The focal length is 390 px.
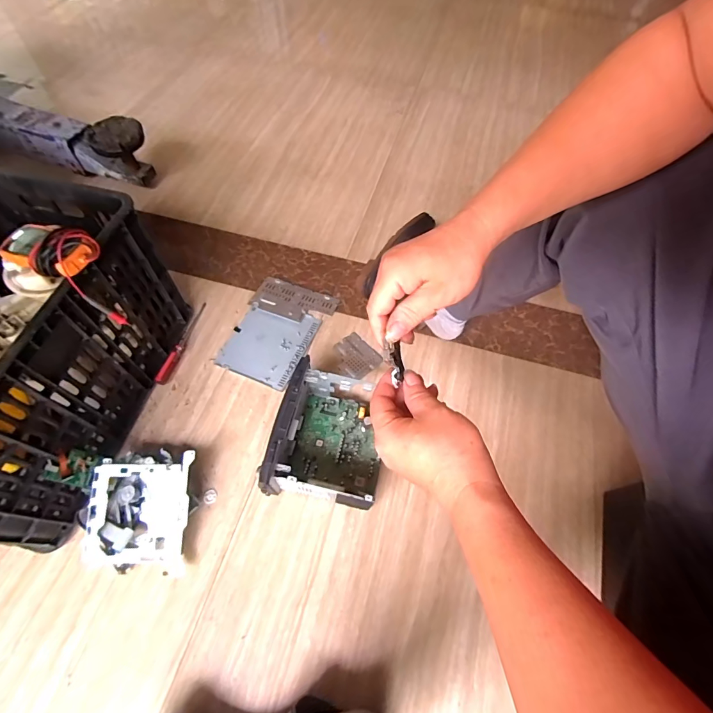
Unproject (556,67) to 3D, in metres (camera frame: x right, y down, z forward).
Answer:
(0.686, -0.991, 1.323)

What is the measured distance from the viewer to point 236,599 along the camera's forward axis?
0.584 meters

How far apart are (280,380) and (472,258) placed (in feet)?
1.691

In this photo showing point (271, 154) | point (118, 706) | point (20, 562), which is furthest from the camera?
point (271, 154)

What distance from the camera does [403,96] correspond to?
126.9 centimetres

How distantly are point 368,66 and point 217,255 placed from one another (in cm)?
98.0

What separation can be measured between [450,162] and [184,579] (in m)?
1.137

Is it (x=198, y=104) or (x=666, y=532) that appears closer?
(x=666, y=532)

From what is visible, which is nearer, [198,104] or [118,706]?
[118,706]

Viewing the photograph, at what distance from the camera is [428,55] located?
1387 millimetres

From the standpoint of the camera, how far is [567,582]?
0.213 meters

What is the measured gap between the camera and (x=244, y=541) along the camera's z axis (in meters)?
0.619

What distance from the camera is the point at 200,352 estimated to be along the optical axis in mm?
789

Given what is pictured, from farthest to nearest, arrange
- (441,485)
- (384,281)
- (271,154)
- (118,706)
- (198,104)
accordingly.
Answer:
1. (198,104)
2. (271,154)
3. (118,706)
4. (384,281)
5. (441,485)

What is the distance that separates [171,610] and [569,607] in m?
0.599

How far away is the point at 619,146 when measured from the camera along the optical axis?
306mm

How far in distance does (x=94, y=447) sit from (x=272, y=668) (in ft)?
1.479

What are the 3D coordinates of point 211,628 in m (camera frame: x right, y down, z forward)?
(-0.214, 0.402, 0.571)

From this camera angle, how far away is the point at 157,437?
0.701m

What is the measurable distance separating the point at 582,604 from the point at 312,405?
0.545 meters

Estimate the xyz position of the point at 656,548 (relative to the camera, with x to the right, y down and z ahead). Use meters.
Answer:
(0.264, 0.168, 0.339)

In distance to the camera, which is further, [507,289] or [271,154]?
[271,154]

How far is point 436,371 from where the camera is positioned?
0.759m
